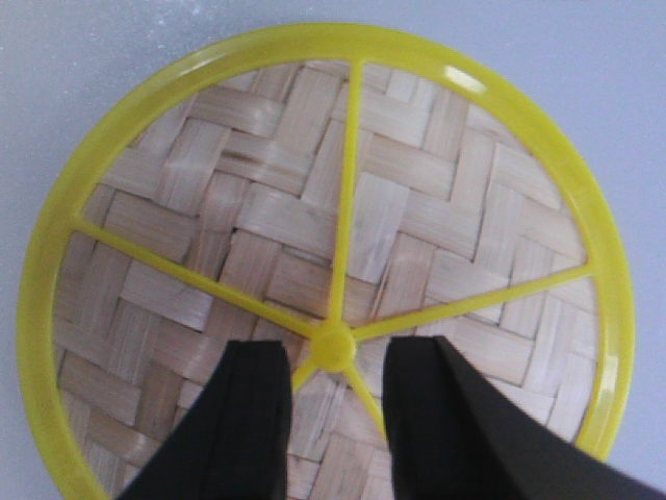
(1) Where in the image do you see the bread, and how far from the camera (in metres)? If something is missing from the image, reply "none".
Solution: none
